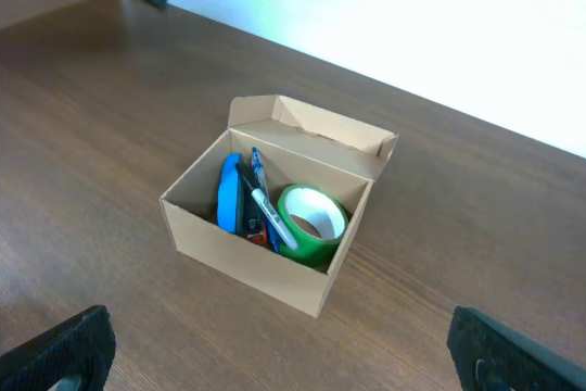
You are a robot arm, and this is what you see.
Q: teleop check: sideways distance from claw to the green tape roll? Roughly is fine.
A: 24 millimetres right.
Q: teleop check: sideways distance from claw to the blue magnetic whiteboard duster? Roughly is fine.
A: 64 millimetres left.
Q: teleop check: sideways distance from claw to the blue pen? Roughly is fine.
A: 35 millimetres left.
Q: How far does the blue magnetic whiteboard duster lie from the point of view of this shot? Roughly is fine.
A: It's roughly 404 millimetres from the lens.
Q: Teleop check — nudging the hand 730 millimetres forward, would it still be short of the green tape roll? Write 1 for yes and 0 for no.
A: 0
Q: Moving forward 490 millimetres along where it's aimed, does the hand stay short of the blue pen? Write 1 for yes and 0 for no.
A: 0
